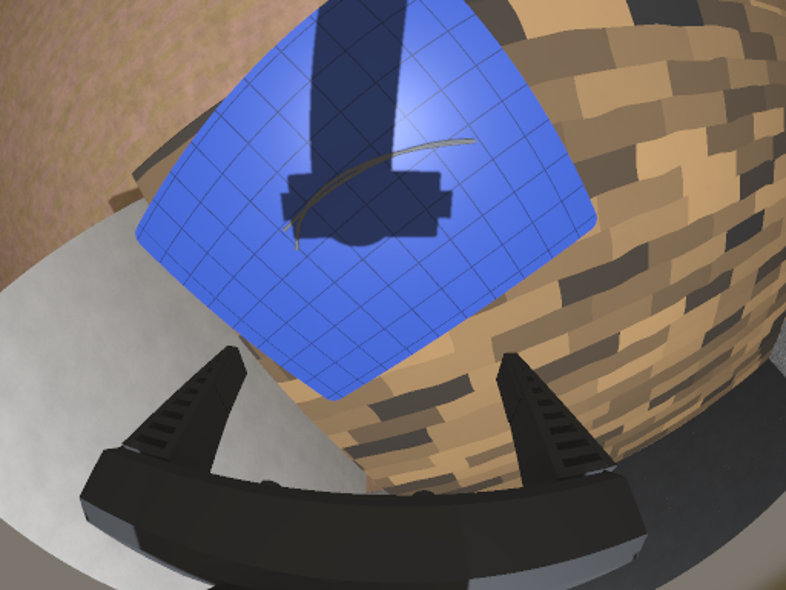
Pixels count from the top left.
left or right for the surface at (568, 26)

right

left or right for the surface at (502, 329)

right

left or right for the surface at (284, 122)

left

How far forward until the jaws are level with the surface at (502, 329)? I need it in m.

0.268

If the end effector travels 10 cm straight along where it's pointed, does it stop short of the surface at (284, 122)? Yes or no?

Yes.

